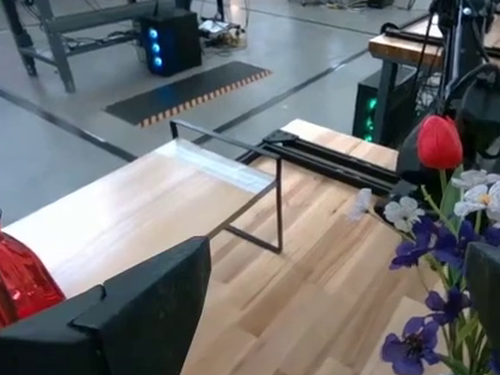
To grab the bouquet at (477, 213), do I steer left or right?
Right for the bouquet at (477, 213).
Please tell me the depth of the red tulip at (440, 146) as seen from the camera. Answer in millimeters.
About 325 mm.
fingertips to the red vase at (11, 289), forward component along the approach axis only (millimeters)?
Still 171 mm.
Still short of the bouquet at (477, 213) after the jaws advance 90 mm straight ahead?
Yes.
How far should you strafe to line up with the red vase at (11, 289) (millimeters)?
Approximately 254 mm to the left.
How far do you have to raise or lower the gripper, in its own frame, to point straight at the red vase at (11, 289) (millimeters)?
A correction of 126 mm down.
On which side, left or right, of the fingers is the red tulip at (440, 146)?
That's right.
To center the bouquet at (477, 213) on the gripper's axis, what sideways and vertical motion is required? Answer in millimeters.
It's 104 mm to the right and 48 mm down.
